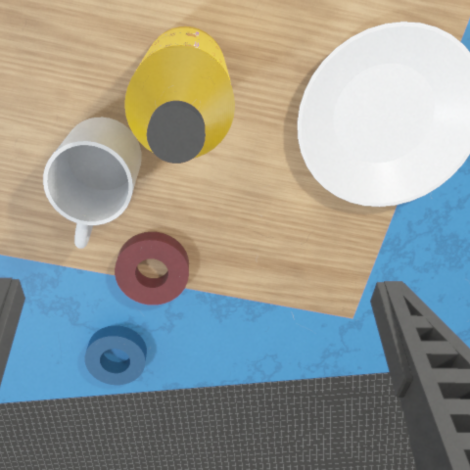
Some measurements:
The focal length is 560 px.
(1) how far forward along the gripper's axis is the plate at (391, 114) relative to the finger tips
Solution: approximately 35.6cm
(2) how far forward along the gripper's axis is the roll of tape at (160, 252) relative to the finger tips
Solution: approximately 29.9cm
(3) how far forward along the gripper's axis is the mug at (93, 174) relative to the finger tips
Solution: approximately 33.7cm
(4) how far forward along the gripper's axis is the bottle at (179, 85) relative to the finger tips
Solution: approximately 20.9cm
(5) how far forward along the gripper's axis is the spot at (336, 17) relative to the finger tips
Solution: approximately 38.5cm
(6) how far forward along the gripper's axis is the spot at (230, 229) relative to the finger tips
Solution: approximately 32.2cm
